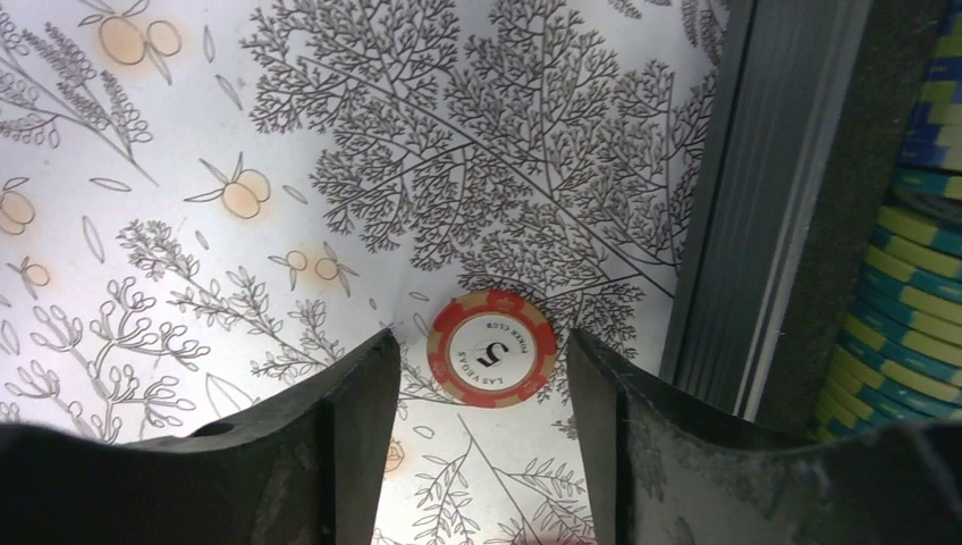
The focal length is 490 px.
Planning a pinch grasp on the red poker chip at [492, 345]: how wide is it? Reply in plain English.
Something like 0.040 m.

Say the depth of the red poker chip at [492, 345]. Reply in plain English.
Looks like 0.151 m.

